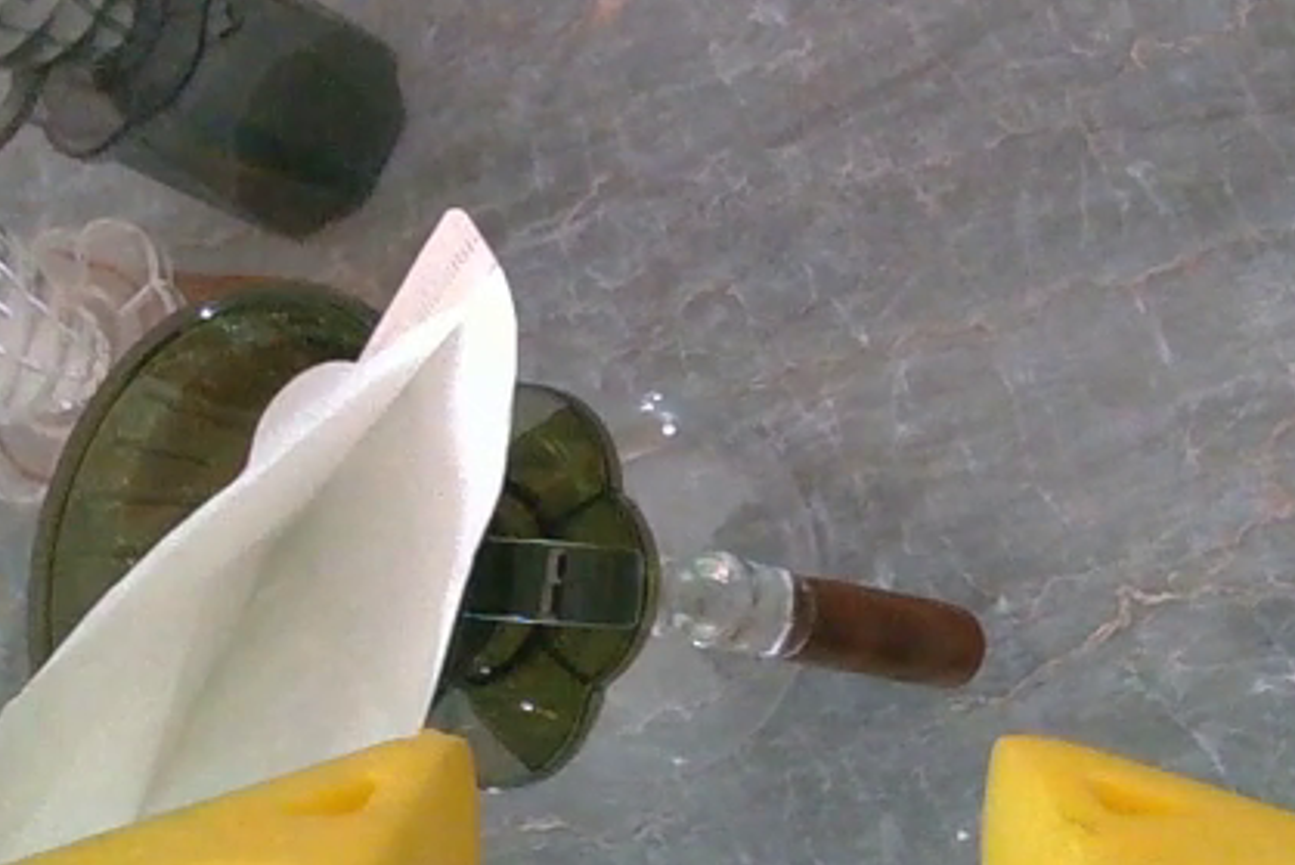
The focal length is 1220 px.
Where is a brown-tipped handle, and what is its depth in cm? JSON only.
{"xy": [872, 630], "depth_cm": 28.6}
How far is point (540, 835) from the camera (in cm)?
38.7
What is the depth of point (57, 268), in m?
0.405
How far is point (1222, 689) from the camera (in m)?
0.317
